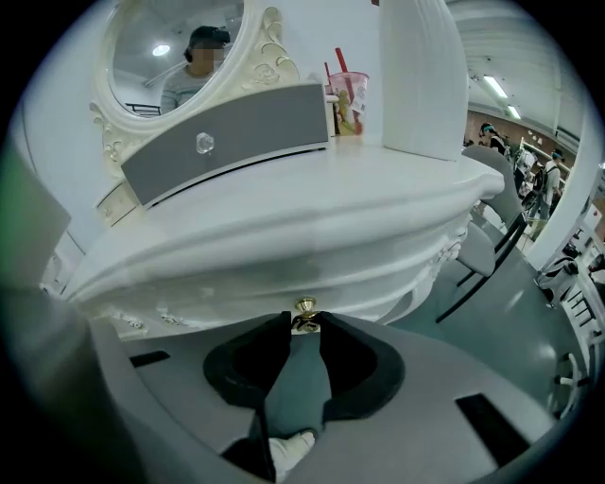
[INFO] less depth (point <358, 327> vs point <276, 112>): Point <358, 327>
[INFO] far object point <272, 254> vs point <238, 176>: Point <238, 176>
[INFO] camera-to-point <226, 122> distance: 10.1 centimetres
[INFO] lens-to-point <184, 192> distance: 12.2 centimetres
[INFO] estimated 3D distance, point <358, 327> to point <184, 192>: 19.8 centimetres
